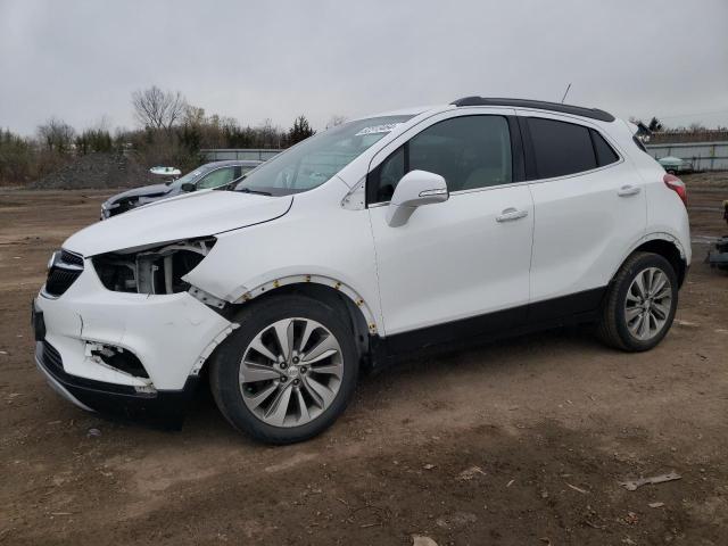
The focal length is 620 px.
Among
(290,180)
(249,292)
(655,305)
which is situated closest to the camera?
(249,292)

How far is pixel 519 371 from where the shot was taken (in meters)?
4.45

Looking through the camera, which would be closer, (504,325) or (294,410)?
(294,410)

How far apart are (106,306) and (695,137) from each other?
158 ft

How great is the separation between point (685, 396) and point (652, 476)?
120 cm

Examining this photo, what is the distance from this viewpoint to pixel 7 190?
37.8m

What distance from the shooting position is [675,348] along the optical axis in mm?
4910

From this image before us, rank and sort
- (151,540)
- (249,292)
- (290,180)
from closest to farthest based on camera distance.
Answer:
(151,540), (249,292), (290,180)

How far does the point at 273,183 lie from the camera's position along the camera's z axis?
401 cm

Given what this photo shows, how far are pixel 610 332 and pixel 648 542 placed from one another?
7.50 ft

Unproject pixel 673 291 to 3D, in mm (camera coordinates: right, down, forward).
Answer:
(2387, 145, 4777)

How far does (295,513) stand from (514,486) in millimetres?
1045

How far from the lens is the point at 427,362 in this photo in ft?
15.3

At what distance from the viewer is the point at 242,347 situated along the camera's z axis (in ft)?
10.2

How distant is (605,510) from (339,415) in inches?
56.7

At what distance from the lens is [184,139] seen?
4572 cm

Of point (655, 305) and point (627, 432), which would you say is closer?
point (627, 432)

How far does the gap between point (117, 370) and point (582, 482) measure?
2.34 metres

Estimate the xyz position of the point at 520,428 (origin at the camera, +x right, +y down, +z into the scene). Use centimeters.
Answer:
(90, 89, 357)

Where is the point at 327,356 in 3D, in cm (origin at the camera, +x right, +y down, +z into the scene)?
(-20, 45, 333)

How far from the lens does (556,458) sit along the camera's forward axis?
3.21m

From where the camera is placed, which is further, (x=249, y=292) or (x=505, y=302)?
(x=505, y=302)

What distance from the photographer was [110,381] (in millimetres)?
3059
